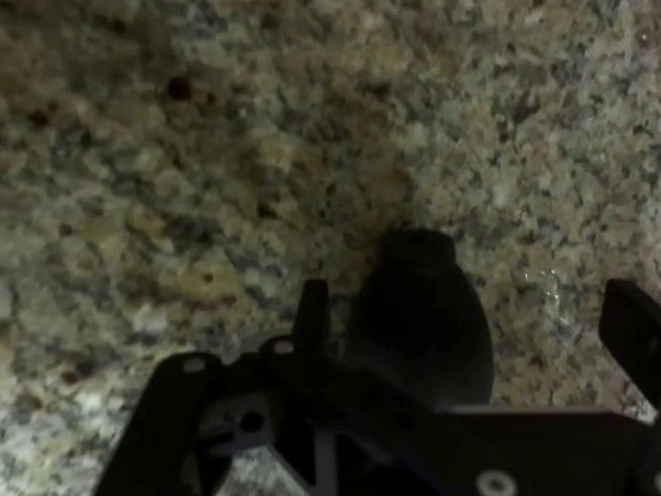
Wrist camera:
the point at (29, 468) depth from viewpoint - 0.170 m
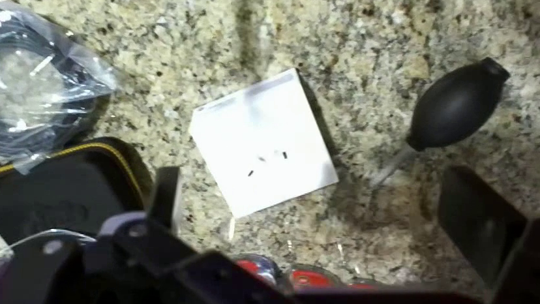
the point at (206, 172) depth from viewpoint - 0.469 m
